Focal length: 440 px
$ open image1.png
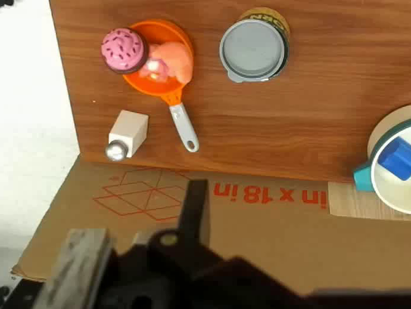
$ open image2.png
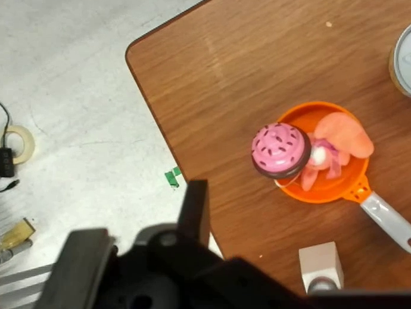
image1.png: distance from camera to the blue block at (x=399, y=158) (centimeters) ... 50
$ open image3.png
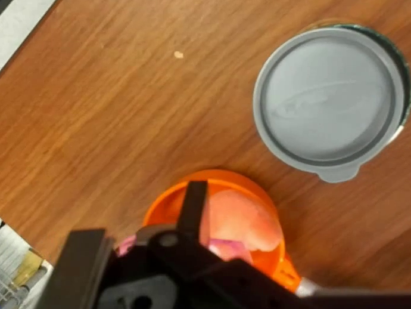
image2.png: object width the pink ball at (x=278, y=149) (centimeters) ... 5
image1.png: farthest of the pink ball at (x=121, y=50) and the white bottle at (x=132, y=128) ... white bottle
